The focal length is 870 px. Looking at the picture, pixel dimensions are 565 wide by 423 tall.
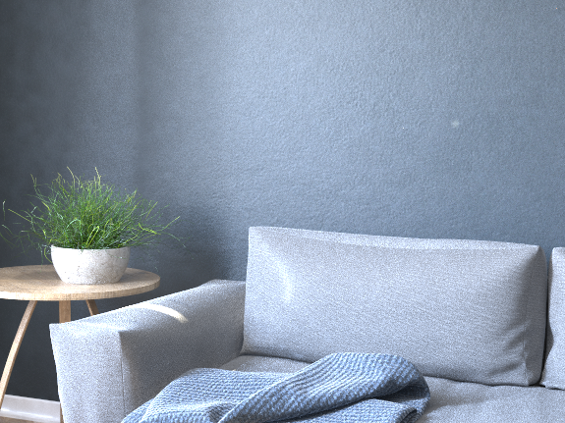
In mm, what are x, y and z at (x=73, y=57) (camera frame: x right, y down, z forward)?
(-742, -547, 3114)

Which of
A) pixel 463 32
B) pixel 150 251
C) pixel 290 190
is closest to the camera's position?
pixel 463 32

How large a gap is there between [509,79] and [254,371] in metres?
1.16

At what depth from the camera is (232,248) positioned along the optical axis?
2.95 meters

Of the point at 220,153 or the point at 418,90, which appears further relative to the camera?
the point at 220,153

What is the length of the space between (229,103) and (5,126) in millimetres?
892

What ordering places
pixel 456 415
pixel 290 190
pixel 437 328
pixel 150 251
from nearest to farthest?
pixel 456 415 → pixel 437 328 → pixel 290 190 → pixel 150 251

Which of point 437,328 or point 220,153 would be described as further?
point 220,153

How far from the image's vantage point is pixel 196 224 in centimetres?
299

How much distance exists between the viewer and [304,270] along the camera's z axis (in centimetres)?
248

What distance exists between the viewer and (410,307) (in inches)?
92.7

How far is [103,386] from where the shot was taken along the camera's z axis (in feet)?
6.89

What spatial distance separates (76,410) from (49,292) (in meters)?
0.45

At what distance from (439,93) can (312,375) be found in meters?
1.04

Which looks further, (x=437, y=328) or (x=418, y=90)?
(x=418, y=90)

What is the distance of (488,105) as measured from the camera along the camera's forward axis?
2637mm

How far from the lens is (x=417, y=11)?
8.83 ft

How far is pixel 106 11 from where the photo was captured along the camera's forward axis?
3059 millimetres

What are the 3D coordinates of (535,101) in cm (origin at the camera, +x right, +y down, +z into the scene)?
(76, -33, 259)

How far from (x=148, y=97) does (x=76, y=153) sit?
35 centimetres

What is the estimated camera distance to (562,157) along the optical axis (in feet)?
8.44

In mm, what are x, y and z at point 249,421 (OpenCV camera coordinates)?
(-74, 470, 1957)

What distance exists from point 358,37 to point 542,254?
3.00 feet
